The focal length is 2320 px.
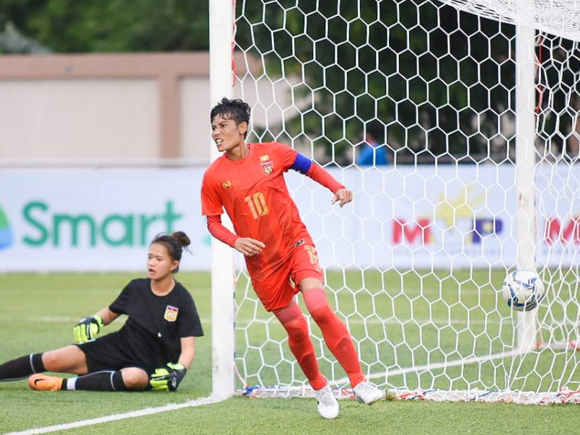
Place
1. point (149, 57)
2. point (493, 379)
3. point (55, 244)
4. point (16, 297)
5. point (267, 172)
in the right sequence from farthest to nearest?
point (149, 57) → point (55, 244) → point (16, 297) → point (493, 379) → point (267, 172)

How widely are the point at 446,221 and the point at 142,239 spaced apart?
447cm

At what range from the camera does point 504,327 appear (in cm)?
2103

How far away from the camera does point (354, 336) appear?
20099 millimetres

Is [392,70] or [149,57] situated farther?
[149,57]

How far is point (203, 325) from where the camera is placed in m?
22.3

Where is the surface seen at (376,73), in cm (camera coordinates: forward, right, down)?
(3616, 135, -224)

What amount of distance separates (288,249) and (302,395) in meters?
1.78

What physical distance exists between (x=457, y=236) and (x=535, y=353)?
13.4 meters

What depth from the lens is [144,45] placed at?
66.8 m

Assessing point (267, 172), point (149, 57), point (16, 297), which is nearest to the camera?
point (267, 172)

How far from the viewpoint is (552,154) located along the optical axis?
1918 cm

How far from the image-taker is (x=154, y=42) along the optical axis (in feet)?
217

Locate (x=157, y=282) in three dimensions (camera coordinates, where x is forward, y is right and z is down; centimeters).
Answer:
(1457, -83, 41)

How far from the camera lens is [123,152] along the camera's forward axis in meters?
52.1

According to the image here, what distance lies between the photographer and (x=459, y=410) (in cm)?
1284

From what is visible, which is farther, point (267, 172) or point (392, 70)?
point (392, 70)

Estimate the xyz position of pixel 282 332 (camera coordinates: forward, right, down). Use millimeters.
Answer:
(20840, -68, 1035)

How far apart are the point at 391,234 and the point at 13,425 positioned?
65.0ft

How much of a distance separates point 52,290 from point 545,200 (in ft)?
20.3

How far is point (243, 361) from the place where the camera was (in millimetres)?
16023

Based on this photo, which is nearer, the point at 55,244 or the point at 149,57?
the point at 55,244

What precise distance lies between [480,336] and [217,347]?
620 centimetres
